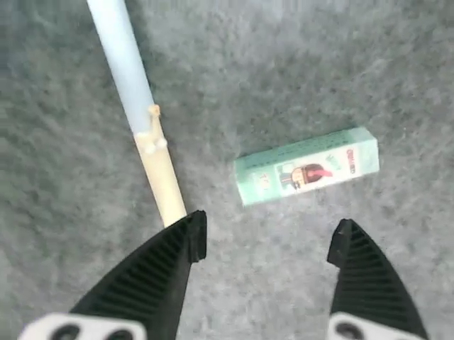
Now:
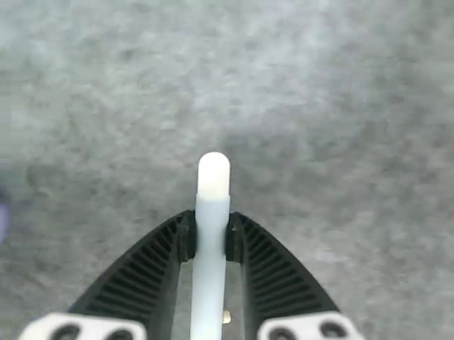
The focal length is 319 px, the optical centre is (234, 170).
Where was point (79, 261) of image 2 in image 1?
[86, 106]
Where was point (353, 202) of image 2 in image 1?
[363, 47]
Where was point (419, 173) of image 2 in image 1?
[434, 14]
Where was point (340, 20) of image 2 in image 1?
out of view
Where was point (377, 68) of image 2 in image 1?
out of view
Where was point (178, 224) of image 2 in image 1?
on the gripper
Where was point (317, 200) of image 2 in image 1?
[326, 43]
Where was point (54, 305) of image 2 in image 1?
[66, 151]
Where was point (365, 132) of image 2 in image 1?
out of view
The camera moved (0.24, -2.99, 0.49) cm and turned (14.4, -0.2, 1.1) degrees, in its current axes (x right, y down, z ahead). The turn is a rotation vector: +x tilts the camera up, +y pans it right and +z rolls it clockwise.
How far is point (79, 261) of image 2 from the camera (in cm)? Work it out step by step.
Match in image 1: (86, 106)
Lens distortion: small
Corrected for the turn = (86, 106) rotated by (-14.4, 0.2, -1.1) degrees = (89, 190)
Shift in y = 190 - 261 = -71 px
Pixels from centre = 190 - 170 = 20 px
Depth = (focal length * move down - pixels from centre * move ahead) / shift = (319 * (-2.99) - 20 * 0.49) / (-71) = (-953.81 - 9.8) / (-71) = -963.61 / (-71) = 13.6 cm
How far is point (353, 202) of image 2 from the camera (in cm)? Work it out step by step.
Match in image 1: (363, 47)
Lens distortion: small
Corrected for the turn = (363, 47) rotated by (-14.4, 0.2, -1.1) degrees = (355, 130)
Shift in y = 130 - 202 = -72 px
Pixels from centre = 130 - 170 = -40 px
Depth = (focal length * move down - pixels from centre * move ahead) / shift = (319 * (-2.99) - (-40) * 0.49) / (-72) = (-953.81 - (-19.6)) / (-72) = -934.21 / (-72) = 13.0 cm
